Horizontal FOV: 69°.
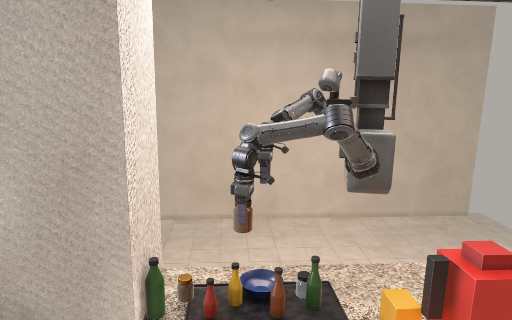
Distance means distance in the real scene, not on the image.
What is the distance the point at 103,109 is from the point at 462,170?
5.00 metres

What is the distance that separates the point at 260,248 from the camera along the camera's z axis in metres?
3.96

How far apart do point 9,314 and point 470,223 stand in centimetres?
506.0

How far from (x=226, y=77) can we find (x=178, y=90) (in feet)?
1.95

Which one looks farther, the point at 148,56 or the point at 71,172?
the point at 148,56

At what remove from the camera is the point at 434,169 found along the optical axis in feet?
16.01

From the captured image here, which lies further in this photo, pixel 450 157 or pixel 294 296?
pixel 450 157

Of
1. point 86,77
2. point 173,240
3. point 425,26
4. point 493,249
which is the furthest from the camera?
point 425,26

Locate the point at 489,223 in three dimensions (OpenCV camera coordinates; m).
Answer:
(3.015, 0.820, 4.778)

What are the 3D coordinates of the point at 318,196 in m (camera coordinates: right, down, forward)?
(0.817, 0.477, 4.836)

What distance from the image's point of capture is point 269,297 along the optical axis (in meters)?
1.42

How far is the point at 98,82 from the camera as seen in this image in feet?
3.45

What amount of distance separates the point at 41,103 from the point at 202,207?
148.77 inches

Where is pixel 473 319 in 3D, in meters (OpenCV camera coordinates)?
(0.629, 0.461, 1.069)

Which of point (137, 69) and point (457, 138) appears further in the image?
point (457, 138)

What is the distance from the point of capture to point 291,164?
4.72 m

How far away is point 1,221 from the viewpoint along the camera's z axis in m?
1.11

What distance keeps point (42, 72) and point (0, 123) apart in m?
0.19

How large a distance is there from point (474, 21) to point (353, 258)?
3267mm

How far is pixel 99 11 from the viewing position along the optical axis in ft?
3.32

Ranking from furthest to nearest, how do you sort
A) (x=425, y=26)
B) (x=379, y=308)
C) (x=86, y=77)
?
(x=425, y=26)
(x=379, y=308)
(x=86, y=77)

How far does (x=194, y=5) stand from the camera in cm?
425.1

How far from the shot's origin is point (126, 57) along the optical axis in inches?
43.63
